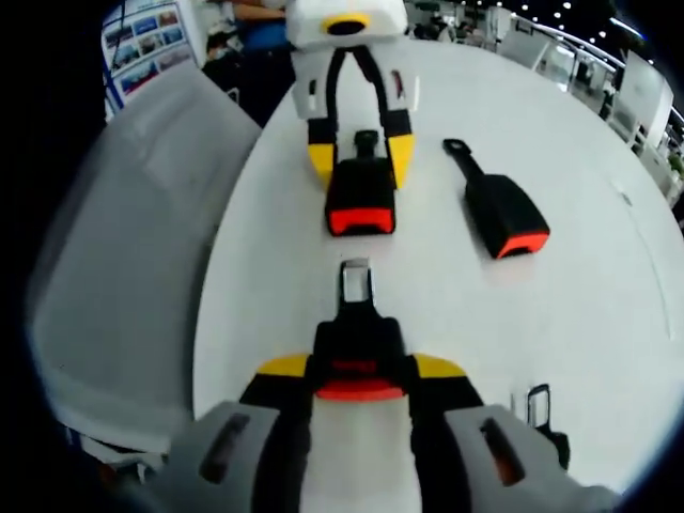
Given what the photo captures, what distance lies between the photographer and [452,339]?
126mm

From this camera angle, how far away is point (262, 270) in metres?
0.17

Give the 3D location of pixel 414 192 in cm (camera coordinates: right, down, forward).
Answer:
(5.4, -5.9, 18.8)

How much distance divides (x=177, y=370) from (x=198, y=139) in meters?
0.26

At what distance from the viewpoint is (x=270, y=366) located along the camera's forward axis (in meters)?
0.09

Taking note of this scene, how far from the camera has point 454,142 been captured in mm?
211

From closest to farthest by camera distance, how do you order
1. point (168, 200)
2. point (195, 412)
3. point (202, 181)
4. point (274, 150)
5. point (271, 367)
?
point (271, 367) → point (195, 412) → point (168, 200) → point (202, 181) → point (274, 150)

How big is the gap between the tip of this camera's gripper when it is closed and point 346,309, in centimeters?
3.4

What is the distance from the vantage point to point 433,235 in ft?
0.54

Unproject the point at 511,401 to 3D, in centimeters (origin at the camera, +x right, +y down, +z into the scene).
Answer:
(10.3, 9.2, 9.7)

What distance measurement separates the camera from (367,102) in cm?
30.3

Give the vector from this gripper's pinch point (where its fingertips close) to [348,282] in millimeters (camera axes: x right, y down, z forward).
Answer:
(-6, -47, 25)

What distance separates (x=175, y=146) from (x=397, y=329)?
0.947ft

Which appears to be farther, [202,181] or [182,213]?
[202,181]

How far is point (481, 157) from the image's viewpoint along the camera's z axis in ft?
0.67

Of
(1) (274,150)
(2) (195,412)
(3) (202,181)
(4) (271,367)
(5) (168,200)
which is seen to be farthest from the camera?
(1) (274,150)

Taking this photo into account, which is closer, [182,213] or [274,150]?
[182,213]

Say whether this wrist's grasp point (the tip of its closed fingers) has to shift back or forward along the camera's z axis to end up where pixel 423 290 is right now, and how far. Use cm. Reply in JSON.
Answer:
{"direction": "forward", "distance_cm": 2.0}

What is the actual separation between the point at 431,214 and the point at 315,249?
0.10 meters

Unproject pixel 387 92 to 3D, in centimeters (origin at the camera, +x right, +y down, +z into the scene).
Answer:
(2.6, -12.7, 13.6)

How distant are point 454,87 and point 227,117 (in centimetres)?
42.9

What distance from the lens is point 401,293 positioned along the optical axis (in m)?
0.15

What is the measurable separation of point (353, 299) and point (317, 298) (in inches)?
1.05

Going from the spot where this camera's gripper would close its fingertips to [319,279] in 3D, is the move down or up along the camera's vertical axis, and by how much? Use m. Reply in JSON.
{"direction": "up", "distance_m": 0.048}

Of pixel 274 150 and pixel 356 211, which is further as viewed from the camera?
pixel 274 150

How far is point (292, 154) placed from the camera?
24.7cm

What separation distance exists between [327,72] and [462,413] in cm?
21.4
